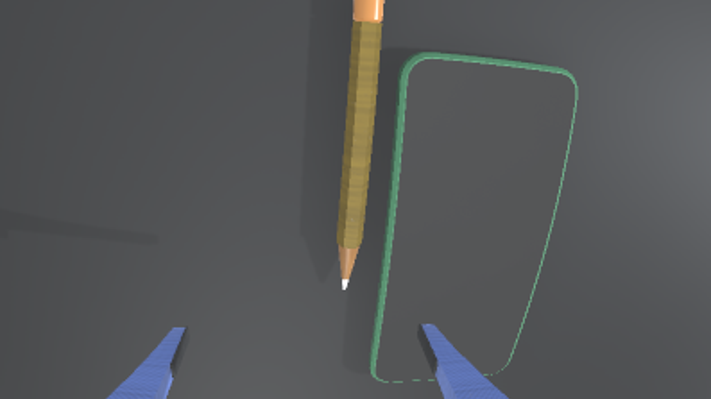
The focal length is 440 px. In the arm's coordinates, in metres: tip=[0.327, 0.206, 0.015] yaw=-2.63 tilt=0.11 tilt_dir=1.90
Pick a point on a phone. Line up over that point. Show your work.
Phone: at (468, 206)
Going straight down, the gripper lands at: (305, 247)
Offset right in the picture ≈ 0.062 m
Offset up in the picture ≈ 0.021 m
Picture right, in the arm's axes = (cos(yaw), sin(yaw)) = (cos(-2.63), sin(-2.63)) = (-0.872, -0.490)
Picture up, in the arm's axes = (-sin(yaw), cos(yaw)) = (0.490, -0.872)
Move = offset right × picture right + offset up × picture up = 0.062 × (-0.872, -0.490) + 0.021 × (0.490, -0.872) = (-0.044, -0.049) m
New position = tip + move = (0.327, 0.206) + (-0.044, -0.049) = (0.283, 0.157) m
Length of the move = √((-0.044)² + (-0.049)²) = 0.066 m
Lined up before moving (within 0.02 m)? 0.066 ≥ 0.02, so no
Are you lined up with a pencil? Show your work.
Pencil: at (359, 124)
Going straight down, the gripper lands at: (305, 247)
Offset right in the picture ≈ 0.019 m
Offset up in the picture ≈ 0.052 m
Picture right, in the arm's axes = (cos(yaw), sin(yaw)) = (cos(-2.63), sin(-2.63)) = (-0.872, -0.490)
Picture up, in the arm's axes = (-sin(yaw), cos(yaw)) = (0.490, -0.872)
Move = offset right × picture right + offset up × picture up = 0.019 × (-0.872, -0.490) + 0.052 × (0.490, -0.872) = (0.009, -0.055) m
New position = tip + move = (0.327, 0.206) + (0.009, -0.055) = (0.336, 0.151) m
Length of the move = √(0.009² + (-0.055)²) = 0.056 m
Lined up (within 0.02 m)? 0.056 ≥ 0.02, so no
